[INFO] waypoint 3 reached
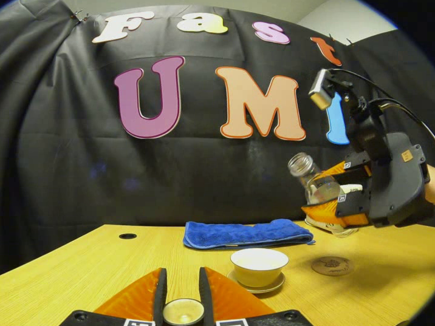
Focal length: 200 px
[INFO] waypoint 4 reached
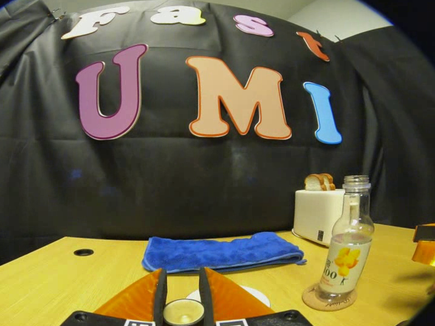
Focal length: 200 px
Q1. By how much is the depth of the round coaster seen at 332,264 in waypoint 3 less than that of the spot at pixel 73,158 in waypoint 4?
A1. 188 mm.

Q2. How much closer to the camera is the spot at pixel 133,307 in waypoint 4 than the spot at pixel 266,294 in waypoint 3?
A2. 147 mm.

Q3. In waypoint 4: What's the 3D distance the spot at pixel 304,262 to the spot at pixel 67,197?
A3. About 663 mm.

